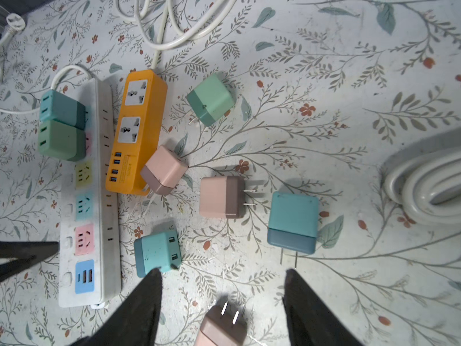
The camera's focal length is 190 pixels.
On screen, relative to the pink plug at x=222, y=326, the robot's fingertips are higher.
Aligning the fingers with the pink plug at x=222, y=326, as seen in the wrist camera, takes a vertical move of 116 mm down.
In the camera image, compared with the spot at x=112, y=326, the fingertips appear higher.
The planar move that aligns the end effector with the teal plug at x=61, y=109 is 225 mm left and 38 mm up.
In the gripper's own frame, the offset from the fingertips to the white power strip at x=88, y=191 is 189 mm left, 57 mm down and 163 mm forward.
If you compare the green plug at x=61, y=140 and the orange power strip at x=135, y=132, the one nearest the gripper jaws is the orange power strip.
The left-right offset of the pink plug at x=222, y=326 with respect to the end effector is 2 mm left.
